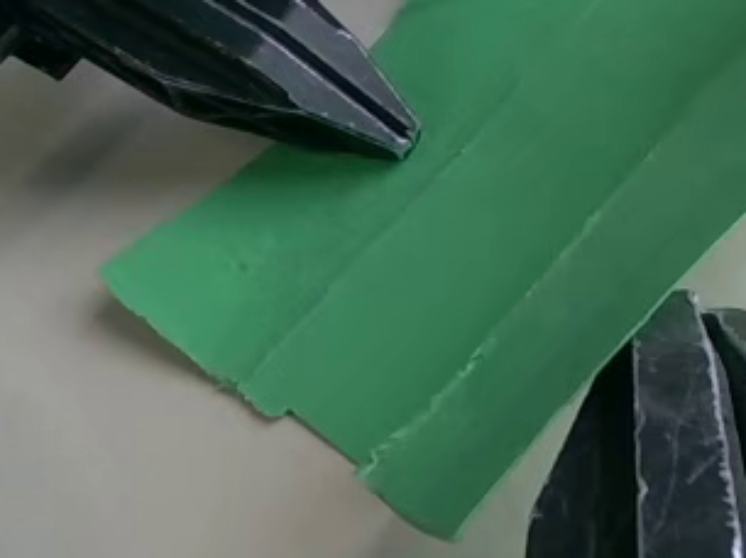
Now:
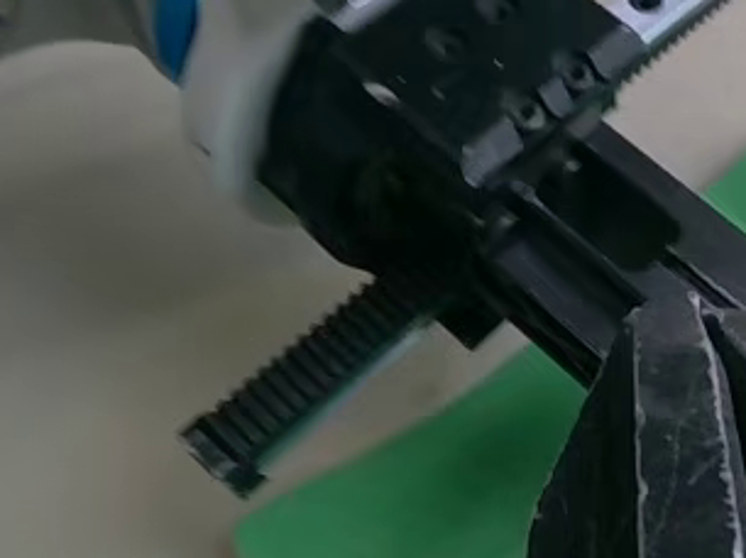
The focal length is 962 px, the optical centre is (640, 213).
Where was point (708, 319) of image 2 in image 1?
on the gripper
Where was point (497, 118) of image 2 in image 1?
moved
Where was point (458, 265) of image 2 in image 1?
moved
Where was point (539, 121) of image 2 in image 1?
moved
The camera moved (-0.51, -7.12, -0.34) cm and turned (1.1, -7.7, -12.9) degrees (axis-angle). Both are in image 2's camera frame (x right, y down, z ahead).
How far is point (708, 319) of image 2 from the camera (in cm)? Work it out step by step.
In image 1: it moves with the camera, so can't triangulate
Estimated depth ≈ 8.9 cm
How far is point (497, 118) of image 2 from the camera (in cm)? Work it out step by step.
In image 1: it moved, so can't triangulate
Estimated depth ≈ 12.4 cm
